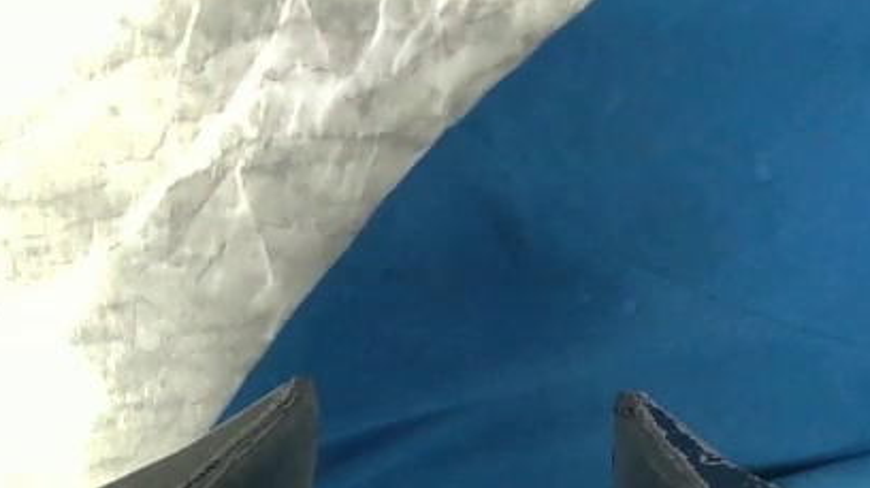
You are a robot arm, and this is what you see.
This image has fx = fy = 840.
Does reaching the blue fabric located at [794, 194] mean moving the hand left or right?
right
How far must the jaws travel forward to reach the level of the blue fabric located at [794, 194]? Answer in cm.
8.7
